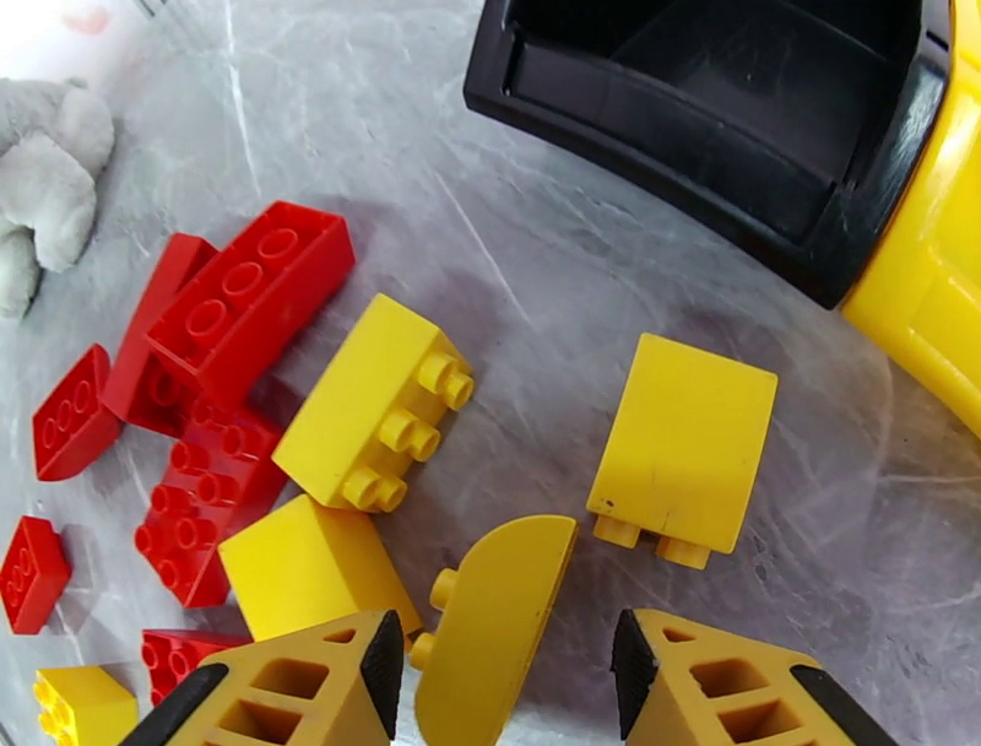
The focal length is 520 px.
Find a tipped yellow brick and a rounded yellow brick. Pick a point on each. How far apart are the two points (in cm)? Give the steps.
Tipped yellow brick: at (374, 406), depth ~ 11.2 cm
Rounded yellow brick: at (492, 614), depth ~ 9.5 cm
Gap in the image plane ~ 4.8 cm
Depth gap = 11.2 - 9.5 = 1.7 cm
Total distance = sqrt(gap in the image plane**2 + depth gap**2) = sqrt(4.8**2 + 1.7**2) = 5.1 cm
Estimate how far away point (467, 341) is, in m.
0.146
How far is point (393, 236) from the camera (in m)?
0.162
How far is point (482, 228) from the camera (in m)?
0.156
